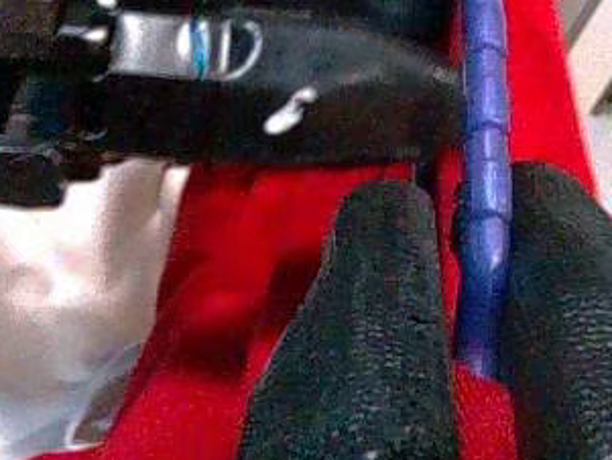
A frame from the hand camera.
Input: Does the point at column 74, row 47 appear deeper in the image than the point at column 501, row 17?
Output: yep
Input: Does the point at column 206, row 143 appear deeper in the image than the point at column 171, row 322?
Output: nope
Input: Does the point at column 43, row 338 appear deeper in the image than the point at column 499, row 383?
Output: yep
